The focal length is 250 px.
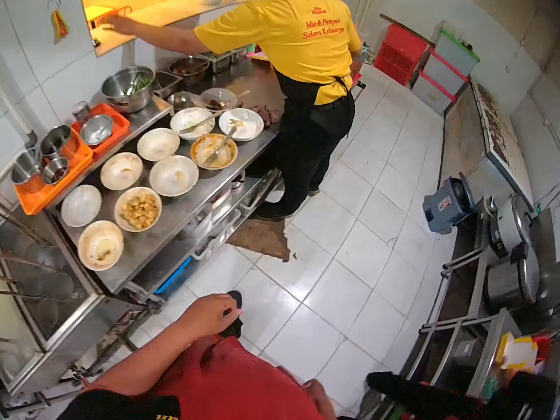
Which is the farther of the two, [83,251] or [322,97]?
[322,97]

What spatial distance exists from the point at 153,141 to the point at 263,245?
3.440ft

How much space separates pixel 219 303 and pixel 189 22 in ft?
4.165

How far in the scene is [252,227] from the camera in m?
1.695

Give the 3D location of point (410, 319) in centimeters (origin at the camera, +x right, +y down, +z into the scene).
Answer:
(111.9, 87.3, 173.7)

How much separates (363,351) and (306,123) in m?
1.519

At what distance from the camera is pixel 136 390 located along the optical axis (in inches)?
11.76

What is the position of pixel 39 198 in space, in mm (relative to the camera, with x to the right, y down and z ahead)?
(-768, -39, 538)

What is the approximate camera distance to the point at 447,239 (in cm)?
216.5

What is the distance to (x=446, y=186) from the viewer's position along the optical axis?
78.03 inches

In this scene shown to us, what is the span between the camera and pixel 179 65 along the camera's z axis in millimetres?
1034

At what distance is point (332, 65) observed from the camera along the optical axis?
754mm

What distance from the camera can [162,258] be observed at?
0.943m

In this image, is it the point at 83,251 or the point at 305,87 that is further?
the point at 305,87

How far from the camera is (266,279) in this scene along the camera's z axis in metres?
1.593

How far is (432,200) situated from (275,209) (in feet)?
5.067

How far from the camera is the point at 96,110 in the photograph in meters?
0.751

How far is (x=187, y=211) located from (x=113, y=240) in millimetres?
267

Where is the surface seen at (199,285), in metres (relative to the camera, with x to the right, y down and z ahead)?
(-0.483, 0.466, 1.434)

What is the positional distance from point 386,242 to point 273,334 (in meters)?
1.161
